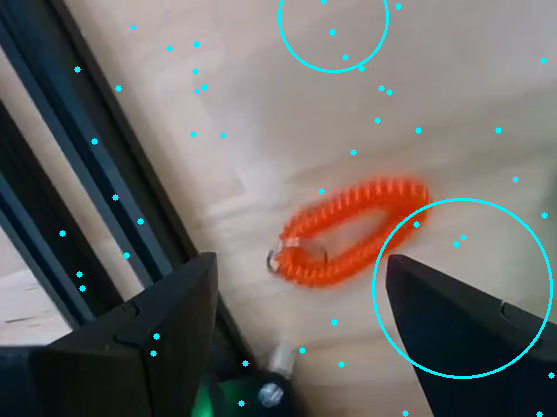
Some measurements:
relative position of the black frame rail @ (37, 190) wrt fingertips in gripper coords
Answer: Should be 0.116 m left, 0.006 m up and 0.068 m forward.
